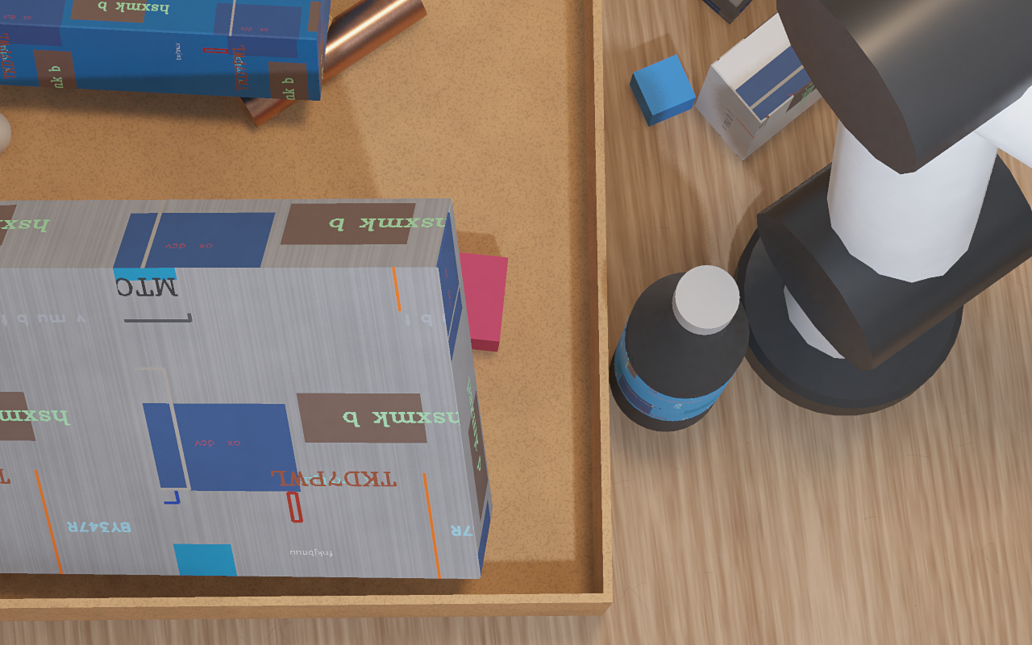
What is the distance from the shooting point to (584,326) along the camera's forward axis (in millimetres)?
1738

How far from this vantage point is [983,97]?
1262 millimetres

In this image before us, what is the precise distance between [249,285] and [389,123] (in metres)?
0.258

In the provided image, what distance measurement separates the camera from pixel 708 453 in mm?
1732

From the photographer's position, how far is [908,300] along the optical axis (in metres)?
1.521

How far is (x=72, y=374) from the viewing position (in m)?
1.567

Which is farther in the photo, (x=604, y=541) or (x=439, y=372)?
(x=604, y=541)

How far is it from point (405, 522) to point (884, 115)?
16.94 inches

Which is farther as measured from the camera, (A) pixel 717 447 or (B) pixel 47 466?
(A) pixel 717 447

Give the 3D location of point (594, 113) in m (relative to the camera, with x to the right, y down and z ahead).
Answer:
(0.041, -0.109, 1.687)

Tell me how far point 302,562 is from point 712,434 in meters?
0.243

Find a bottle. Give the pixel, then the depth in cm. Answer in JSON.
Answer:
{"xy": [679, 348], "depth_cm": 156.3}

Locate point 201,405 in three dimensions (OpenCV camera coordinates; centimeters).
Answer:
(-15.2, 4.0, 157.0)

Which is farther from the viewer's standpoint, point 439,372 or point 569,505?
point 569,505

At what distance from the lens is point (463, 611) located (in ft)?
5.513

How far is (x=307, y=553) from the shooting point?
1.626m

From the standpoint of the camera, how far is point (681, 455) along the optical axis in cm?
173.1

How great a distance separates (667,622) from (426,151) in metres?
0.283
